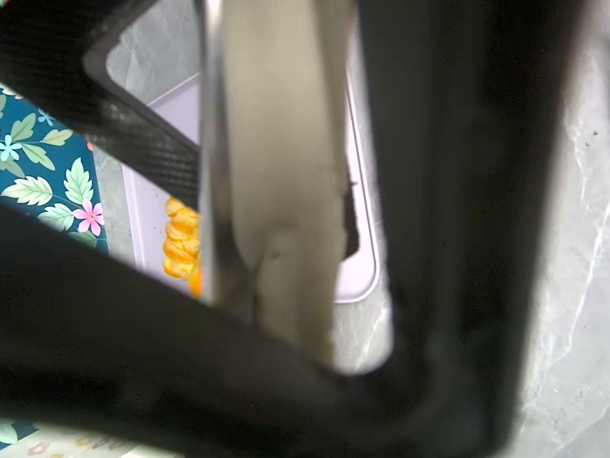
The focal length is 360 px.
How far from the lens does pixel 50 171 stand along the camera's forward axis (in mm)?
562

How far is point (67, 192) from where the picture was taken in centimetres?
58.1

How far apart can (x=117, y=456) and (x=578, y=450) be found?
1.042 ft

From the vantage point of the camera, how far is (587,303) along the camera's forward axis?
277 mm

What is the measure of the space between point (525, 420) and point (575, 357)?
6.0cm

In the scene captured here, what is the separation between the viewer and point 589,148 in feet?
0.883

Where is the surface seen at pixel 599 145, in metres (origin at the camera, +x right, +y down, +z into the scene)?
(0.191, -0.052, 0.266)

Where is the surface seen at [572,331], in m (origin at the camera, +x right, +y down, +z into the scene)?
(0.185, 0.067, 0.283)

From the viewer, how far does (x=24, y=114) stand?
1.771ft

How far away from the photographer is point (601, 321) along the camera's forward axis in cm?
27.5

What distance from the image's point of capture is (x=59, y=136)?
0.581 m

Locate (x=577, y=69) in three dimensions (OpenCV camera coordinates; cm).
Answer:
(18.0, -10.0, 26.8)

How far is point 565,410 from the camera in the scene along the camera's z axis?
0.289 m

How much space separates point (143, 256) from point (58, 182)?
8.08 inches

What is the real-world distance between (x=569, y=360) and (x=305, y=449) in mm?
319

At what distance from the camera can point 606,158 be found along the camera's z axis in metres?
0.266
